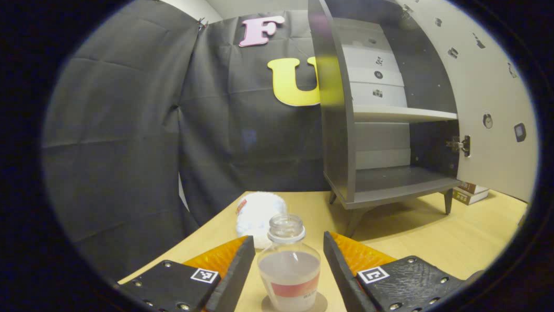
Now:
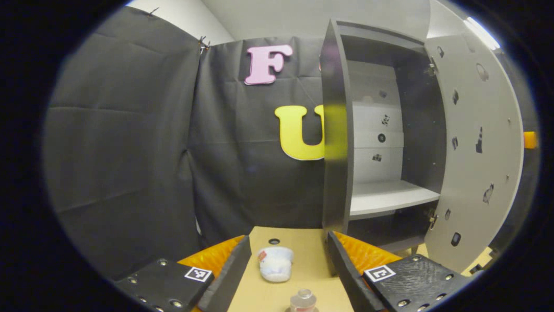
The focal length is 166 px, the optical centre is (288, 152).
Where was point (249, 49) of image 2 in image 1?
[244, 21]
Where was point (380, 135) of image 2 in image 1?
[377, 72]
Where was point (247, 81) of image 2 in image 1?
[241, 44]
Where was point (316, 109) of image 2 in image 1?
[308, 60]
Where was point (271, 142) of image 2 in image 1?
[264, 91]
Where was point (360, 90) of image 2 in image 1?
[348, 37]
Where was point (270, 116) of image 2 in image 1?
[263, 69]
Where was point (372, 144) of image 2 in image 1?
[369, 79]
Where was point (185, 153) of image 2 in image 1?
[175, 109]
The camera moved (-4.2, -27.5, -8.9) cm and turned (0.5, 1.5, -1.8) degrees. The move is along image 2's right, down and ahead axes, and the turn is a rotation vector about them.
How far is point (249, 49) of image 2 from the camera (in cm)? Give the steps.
Same point in image 1: (244, 21)
Lens distortion: too large to triangulate
Estimated depth ≈ 85.7 cm
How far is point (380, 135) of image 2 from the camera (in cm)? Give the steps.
Same point in image 1: (377, 72)
Lens distortion: too large to triangulate
Estimated depth ≈ 65.5 cm
